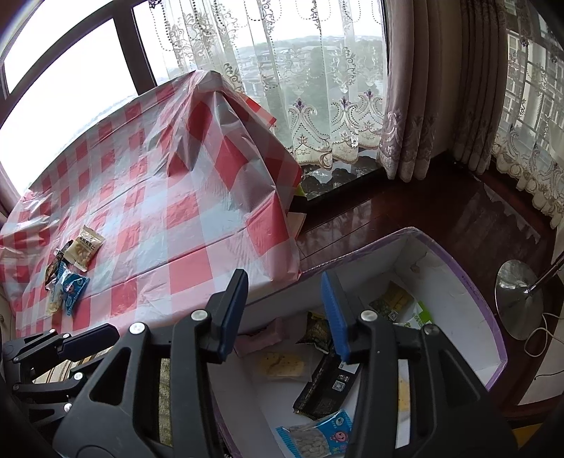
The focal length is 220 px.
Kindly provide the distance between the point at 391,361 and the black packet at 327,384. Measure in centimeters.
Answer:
24.9 cm
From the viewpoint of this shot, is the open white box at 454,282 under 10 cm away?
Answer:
No
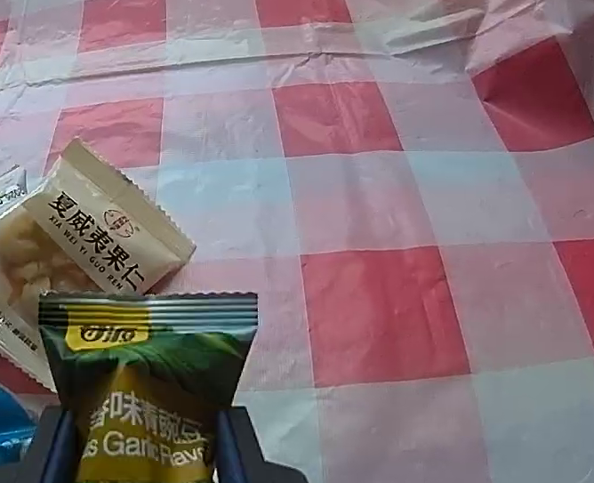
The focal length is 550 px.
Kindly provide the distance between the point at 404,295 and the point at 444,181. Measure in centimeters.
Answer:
6.6 cm
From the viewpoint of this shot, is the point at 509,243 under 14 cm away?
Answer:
No
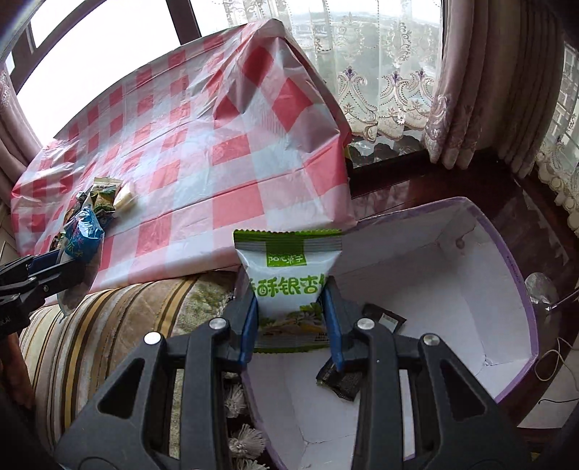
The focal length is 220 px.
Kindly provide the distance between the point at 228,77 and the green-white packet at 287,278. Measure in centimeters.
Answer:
37.7 cm
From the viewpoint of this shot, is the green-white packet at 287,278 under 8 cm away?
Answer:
No
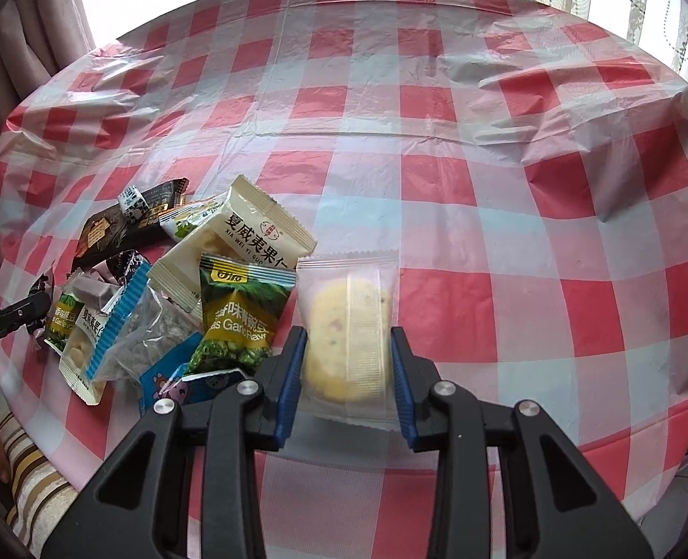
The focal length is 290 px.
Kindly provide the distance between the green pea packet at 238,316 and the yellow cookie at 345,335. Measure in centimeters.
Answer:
5.0 cm
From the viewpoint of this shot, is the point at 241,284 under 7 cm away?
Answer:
No
